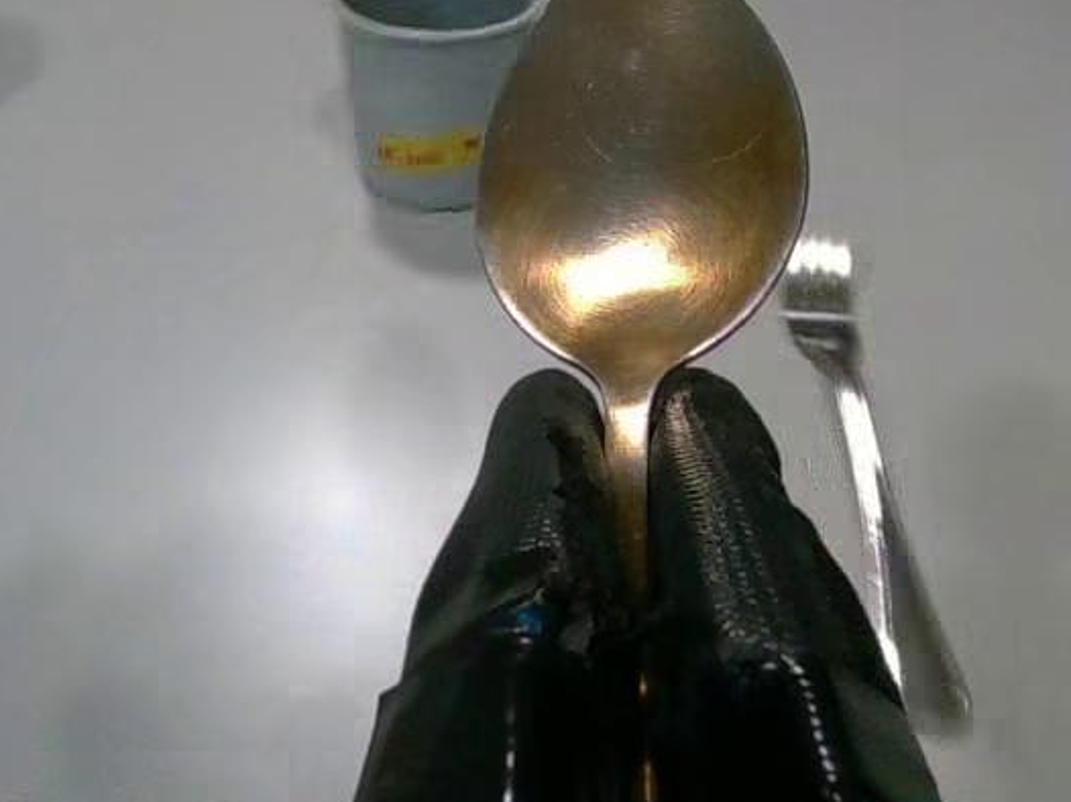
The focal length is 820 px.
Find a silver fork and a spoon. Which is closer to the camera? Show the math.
Silver fork: at (819, 277), depth ≈ 31.3 cm
Spoon: at (642, 186), depth ≈ 11.5 cm
Compare the depths: 11.5 < 31.3
Answer: spoon
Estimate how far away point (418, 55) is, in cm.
27.5
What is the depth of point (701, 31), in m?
0.118
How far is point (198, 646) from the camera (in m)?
0.203
